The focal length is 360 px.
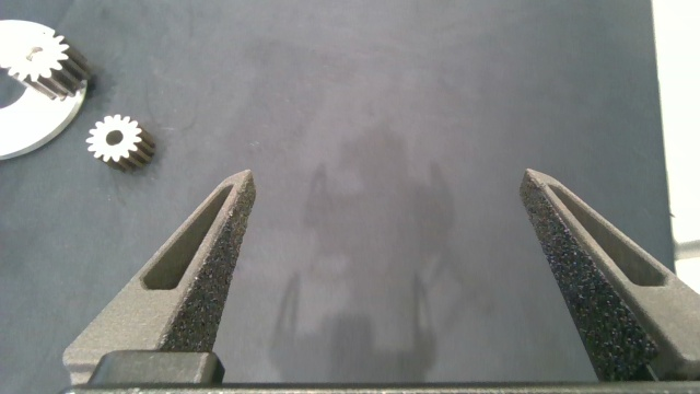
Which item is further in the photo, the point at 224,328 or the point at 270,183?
the point at 270,183

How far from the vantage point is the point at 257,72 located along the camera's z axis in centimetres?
34.0

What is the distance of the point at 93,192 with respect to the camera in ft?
0.98

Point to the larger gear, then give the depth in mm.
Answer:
[39, 60], 295 mm

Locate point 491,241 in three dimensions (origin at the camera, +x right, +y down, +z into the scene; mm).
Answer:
(118, 38, 306)

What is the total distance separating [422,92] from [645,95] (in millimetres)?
230

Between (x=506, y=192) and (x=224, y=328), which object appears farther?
(x=506, y=192)

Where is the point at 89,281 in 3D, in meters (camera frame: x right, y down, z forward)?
(-0.210, 0.067, 0.278)

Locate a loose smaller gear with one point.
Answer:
(118, 139)

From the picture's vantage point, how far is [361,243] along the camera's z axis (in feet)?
0.98

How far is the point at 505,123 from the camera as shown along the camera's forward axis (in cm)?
33.9

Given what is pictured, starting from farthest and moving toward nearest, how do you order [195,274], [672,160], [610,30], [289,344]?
1. [610,30]
2. [672,160]
3. [289,344]
4. [195,274]

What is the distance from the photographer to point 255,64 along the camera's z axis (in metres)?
0.34

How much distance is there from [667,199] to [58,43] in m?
0.56

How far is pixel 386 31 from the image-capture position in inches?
14.25

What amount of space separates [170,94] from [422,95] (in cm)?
23.8

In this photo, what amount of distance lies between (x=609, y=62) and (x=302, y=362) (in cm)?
41.6

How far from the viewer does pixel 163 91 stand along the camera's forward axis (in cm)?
32.9

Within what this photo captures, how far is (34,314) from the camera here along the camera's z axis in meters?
0.27
